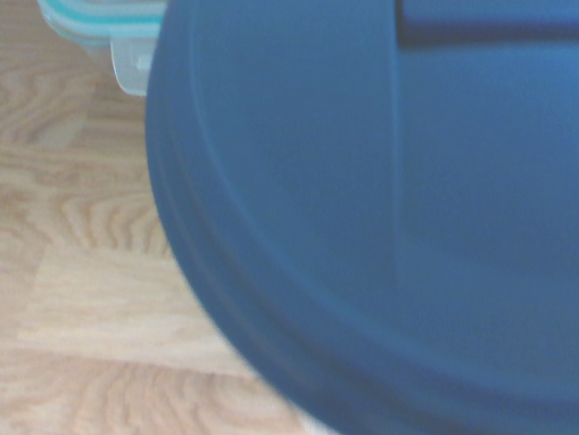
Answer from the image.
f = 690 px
I'm checking: the point at (139, 67) further than 0.5 meters from the camera? Write 1 for yes and 0 for no.
Answer:
0
Say the depth of the teal-rimmed food container @ (110, 8). Measure in m. Just the number.
Answer:
0.308
Estimate, in the real 3D scene, the distance from the teal-rimmed food container @ (110, 8) to the point at (248, 392). Measure in m. Just the number.
Answer:
0.179
What distance is there between the point at (127, 104) and the point at (139, 67) in m? Just the number.
Answer:
0.057
For the log: distance between the point at (35, 138) and the point at (71, 0) in m? Just the number.
Answer:
0.081
What is the distance between the point at (55, 101) and the point at (152, 346), measured point to point in m? Just the number.
Answer:
0.143
I want to know how far the point at (248, 392) is from the camera. Measure in m. Just the number.
Answer:
0.305
